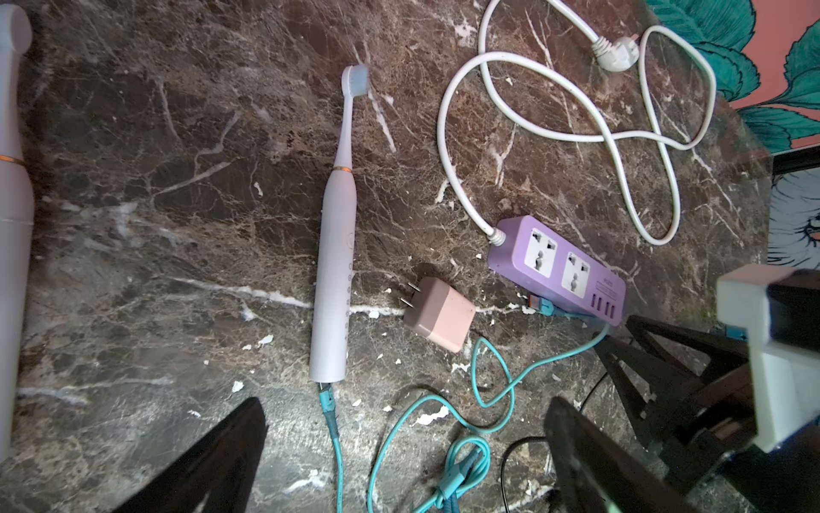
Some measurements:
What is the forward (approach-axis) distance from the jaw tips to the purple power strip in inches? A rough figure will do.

6 inches

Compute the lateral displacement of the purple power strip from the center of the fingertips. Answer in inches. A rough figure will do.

5 inches right

